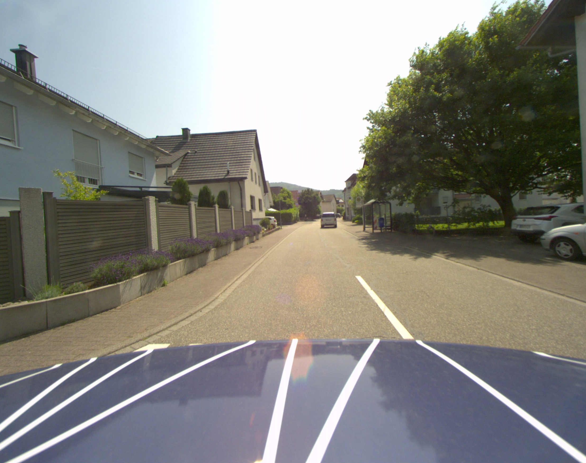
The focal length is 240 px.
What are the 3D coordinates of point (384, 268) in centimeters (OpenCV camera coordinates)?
(270, 109, 719)

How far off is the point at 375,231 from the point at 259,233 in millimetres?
9773

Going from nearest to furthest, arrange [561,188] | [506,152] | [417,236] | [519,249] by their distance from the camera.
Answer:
1. [519,249]
2. [506,152]
3. [417,236]
4. [561,188]

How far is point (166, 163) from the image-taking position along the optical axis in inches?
731

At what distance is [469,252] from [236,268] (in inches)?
327

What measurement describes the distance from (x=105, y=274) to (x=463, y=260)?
31.2 ft

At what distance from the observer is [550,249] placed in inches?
252

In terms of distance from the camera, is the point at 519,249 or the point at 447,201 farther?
the point at 447,201

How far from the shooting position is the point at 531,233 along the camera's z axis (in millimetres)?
8579

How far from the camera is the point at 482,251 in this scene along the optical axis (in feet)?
28.9

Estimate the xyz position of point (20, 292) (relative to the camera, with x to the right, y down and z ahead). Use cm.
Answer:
(-444, 98, 404)

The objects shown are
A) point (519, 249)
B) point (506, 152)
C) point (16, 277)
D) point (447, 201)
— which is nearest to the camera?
point (16, 277)

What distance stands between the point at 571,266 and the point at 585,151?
3.83 meters

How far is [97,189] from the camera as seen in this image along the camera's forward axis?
10315mm

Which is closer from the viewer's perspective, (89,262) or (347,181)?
(89,262)

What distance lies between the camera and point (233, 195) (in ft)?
60.6

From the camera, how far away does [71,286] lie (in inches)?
181

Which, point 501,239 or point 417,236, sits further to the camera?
point 417,236

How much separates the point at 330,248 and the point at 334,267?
4.34 m

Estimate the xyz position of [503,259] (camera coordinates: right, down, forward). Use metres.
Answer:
(6.46, 0.85, 7.37)

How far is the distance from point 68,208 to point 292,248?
8714 millimetres

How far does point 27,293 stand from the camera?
4082 mm

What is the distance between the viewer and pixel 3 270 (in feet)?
13.0
